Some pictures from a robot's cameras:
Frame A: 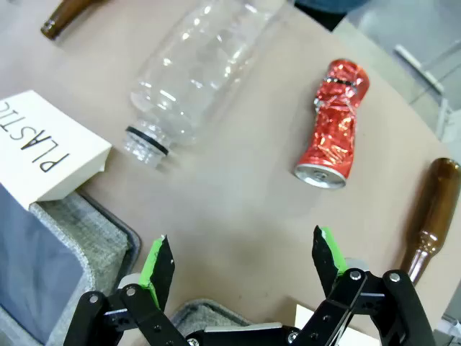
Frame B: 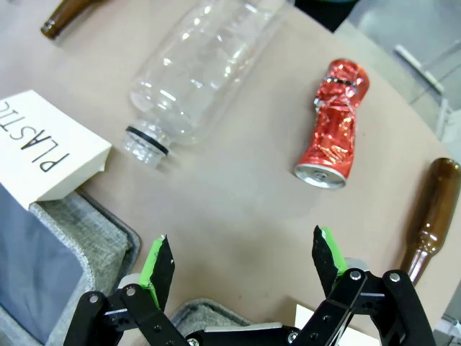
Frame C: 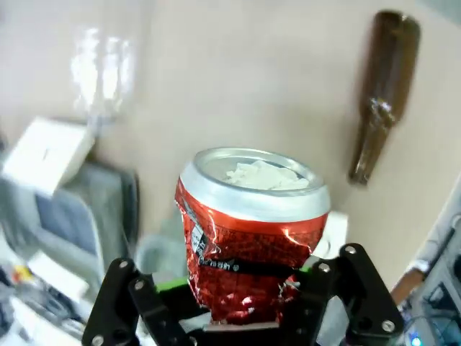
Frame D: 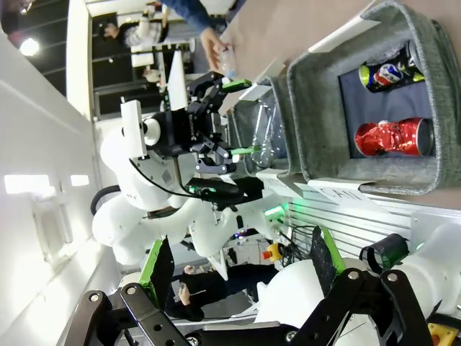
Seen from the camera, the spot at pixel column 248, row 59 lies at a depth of 32 inches.
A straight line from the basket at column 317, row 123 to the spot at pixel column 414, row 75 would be 9 inches long.
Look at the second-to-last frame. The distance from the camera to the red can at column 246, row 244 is 4 inches.
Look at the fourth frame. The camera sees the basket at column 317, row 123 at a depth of 19 inches.
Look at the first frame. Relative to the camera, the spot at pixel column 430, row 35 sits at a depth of 42 inches.
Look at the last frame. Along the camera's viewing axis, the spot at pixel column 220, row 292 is 88 inches out.
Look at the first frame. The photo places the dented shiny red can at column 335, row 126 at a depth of 9 inches.
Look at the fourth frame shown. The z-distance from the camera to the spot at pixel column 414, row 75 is 11 inches.
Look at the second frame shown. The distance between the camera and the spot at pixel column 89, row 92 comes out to 10 inches.
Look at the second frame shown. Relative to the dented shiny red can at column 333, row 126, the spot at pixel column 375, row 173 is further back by 2 inches.
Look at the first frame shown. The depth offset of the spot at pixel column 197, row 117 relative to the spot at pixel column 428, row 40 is -34 inches.
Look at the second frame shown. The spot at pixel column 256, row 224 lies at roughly 10 inches from the camera.
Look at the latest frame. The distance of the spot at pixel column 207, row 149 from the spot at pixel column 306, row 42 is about 14 inches.
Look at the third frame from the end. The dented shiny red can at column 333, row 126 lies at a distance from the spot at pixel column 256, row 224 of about 5 inches.
